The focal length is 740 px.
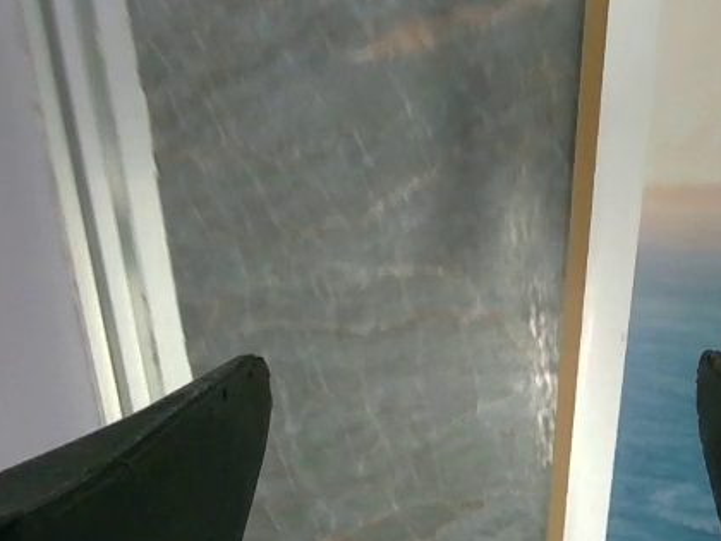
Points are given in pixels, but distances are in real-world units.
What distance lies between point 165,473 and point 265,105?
0.200m

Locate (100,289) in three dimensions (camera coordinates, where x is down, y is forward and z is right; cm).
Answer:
(0.8, 34.5, -11.0)

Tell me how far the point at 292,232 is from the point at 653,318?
0.139 metres

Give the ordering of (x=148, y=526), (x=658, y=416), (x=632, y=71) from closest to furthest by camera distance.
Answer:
(x=148, y=526)
(x=632, y=71)
(x=658, y=416)

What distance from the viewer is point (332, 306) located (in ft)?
0.964

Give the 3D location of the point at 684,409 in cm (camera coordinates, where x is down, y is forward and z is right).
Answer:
(5.1, 25.7, 11.9)

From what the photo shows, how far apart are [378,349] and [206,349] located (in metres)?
0.073

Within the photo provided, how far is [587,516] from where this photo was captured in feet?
0.913

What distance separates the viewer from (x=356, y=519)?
1.027ft

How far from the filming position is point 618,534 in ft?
0.905

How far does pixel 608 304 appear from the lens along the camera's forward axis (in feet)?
0.847

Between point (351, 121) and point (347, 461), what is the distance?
0.136 meters

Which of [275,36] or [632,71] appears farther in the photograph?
[275,36]

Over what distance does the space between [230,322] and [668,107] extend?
7.32 inches

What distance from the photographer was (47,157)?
1.163ft

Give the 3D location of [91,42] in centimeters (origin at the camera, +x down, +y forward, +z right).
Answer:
(-8.9, 30.9, -10.2)

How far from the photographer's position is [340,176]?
281 mm

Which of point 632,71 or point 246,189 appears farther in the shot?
point 246,189

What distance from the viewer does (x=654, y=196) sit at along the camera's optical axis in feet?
0.803

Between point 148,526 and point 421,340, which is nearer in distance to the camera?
point 148,526

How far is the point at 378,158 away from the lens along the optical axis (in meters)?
0.275

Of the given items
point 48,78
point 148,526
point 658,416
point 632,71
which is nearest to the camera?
point 148,526

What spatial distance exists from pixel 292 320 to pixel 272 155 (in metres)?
0.064
